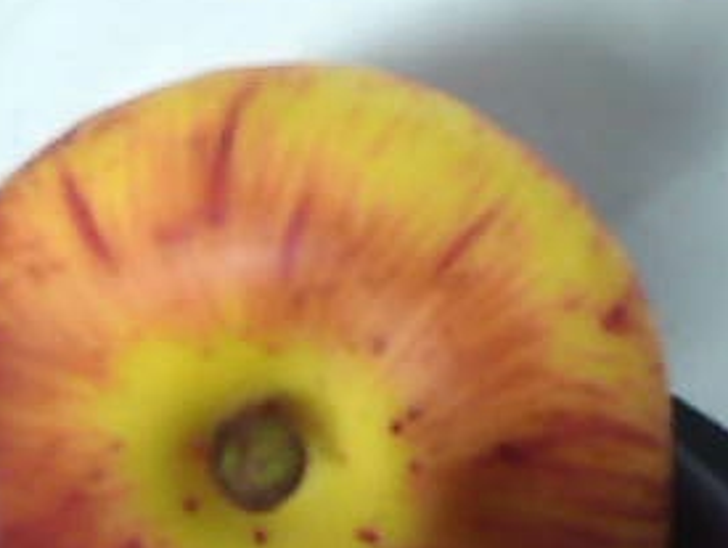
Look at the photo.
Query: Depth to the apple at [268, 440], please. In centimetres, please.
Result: 8.6
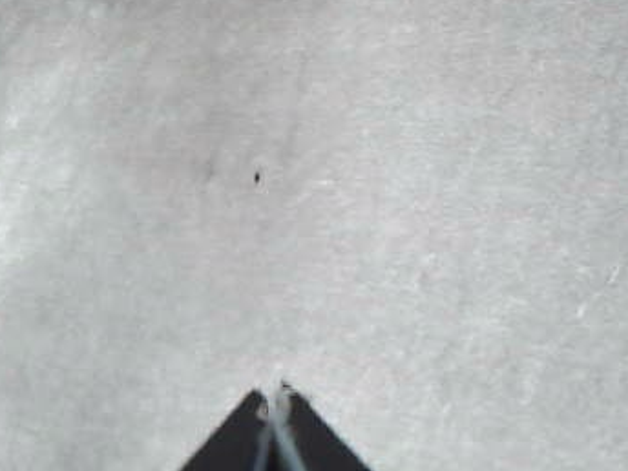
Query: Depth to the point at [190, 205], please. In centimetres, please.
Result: 36.8
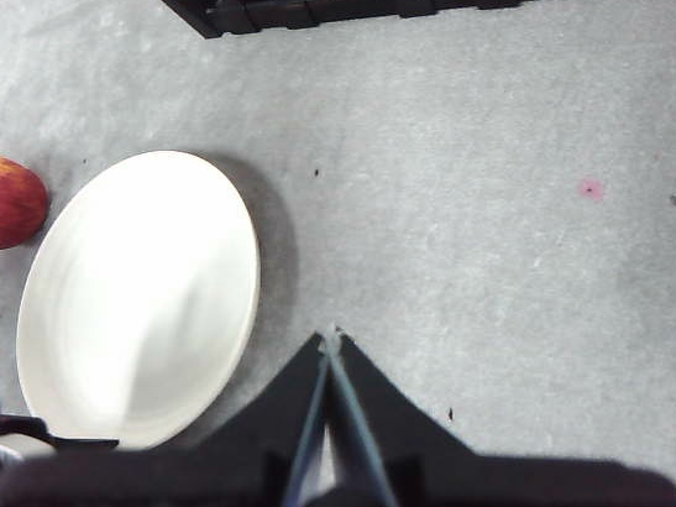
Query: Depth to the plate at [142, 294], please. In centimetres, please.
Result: 39.3
